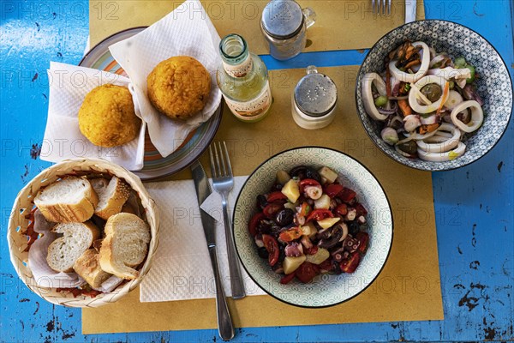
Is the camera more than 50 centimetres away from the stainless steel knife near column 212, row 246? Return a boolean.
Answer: True
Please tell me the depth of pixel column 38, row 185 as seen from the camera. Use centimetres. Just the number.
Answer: 72.4
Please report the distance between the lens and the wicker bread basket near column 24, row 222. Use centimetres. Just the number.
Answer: 72.8
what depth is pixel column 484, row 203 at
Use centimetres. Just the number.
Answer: 78.4
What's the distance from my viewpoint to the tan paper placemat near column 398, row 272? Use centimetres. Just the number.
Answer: 77.0
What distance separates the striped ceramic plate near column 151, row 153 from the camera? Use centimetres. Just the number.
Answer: 77.6
